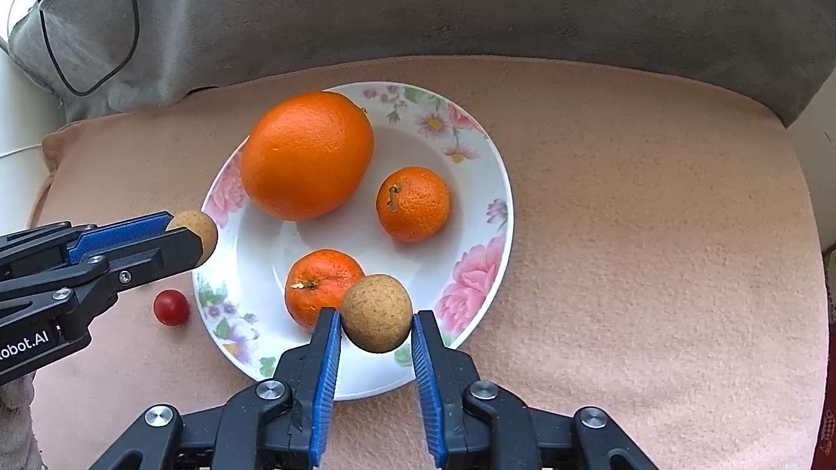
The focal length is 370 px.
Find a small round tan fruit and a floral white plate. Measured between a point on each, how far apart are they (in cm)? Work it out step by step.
Small round tan fruit: pixel (377, 307), depth ≈ 11.6 cm
Floral white plate: pixel (450, 274), depth ≈ 16.7 cm
Gap across the image ≈ 3.5 cm
Depth gap = 16.7 − 11.6 = 5.1 cm
Distance = √(gap across the image² + depth gap²) = √(3.5² + 5.1²) = 6.2 cm
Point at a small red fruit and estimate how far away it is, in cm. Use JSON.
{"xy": [172, 309], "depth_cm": 21.2}
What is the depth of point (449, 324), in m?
0.150
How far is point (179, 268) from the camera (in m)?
0.141
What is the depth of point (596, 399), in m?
0.136
